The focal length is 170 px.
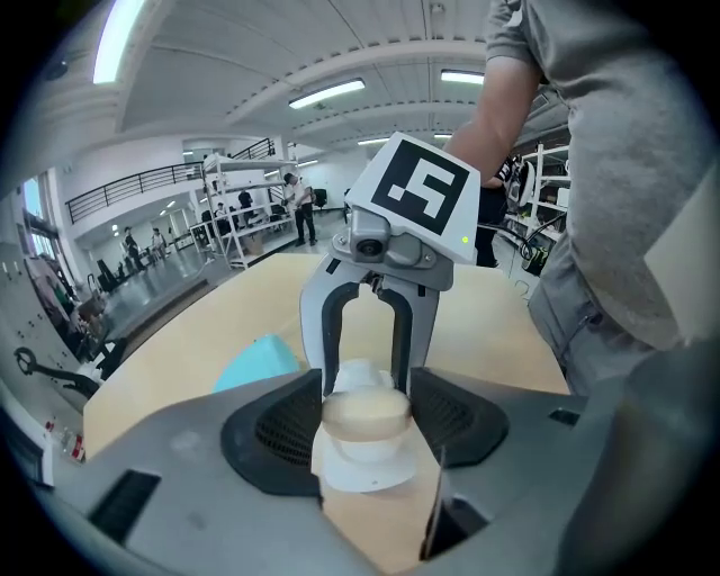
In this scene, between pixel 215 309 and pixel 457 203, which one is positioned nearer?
pixel 457 203

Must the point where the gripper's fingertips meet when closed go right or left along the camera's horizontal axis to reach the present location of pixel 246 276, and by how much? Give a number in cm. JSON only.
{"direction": "left", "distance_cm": 50.4}

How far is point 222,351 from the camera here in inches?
12.22

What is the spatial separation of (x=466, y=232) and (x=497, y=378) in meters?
0.28

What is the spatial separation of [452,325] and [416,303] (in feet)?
0.94

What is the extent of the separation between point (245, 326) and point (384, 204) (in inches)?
17.98

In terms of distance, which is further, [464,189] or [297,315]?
[297,315]

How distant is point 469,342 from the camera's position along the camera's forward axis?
301mm

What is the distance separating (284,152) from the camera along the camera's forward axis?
3201 mm

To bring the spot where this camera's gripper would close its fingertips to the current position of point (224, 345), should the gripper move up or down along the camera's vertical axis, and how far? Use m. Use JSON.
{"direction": "down", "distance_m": 0.091}

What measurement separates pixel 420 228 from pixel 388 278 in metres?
0.04

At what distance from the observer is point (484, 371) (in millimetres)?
242

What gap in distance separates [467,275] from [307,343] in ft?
1.85

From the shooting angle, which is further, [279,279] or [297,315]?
[279,279]

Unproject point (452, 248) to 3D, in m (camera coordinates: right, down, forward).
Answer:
(0.057, -0.024, 0.101)

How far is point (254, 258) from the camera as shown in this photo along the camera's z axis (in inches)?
111.14

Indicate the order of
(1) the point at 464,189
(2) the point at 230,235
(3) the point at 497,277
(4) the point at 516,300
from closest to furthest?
1. (1) the point at 464,189
2. (4) the point at 516,300
3. (3) the point at 497,277
4. (2) the point at 230,235

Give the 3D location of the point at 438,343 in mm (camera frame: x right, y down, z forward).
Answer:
(146, 115, 311)

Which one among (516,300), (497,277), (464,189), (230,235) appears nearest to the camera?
(464,189)

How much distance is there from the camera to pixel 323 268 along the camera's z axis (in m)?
0.12

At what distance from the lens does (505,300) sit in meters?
0.39

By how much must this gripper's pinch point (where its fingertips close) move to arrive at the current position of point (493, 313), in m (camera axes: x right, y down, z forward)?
(0.312, 0.016, 0.250)

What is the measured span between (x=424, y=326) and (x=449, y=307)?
0.33 metres

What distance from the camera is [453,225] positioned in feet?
0.33

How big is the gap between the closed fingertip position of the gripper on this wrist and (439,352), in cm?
23.9

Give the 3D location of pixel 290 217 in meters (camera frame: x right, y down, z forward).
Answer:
(-1.596, -1.479, 3.388)

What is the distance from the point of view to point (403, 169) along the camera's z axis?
9.4 centimetres
